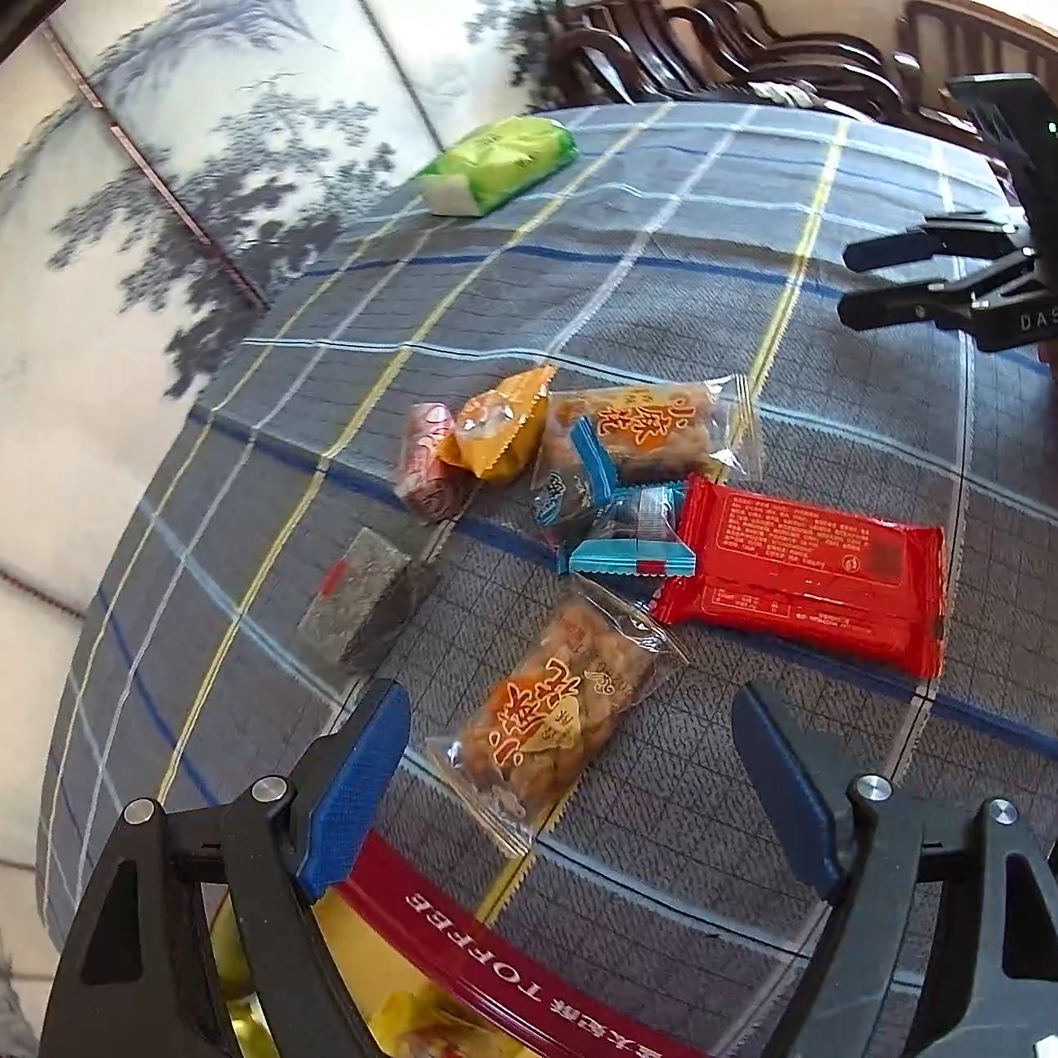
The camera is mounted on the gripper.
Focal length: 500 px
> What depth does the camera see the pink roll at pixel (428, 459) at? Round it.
I'd estimate 22 centimetres.
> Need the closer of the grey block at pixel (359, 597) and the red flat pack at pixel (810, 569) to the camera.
Closer: the red flat pack
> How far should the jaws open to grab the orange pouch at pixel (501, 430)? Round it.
Maybe 4 centimetres.
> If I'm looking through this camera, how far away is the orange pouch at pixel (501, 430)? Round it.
It's roughly 20 centimetres from the lens.
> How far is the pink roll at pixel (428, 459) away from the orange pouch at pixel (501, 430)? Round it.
Around 4 centimetres.
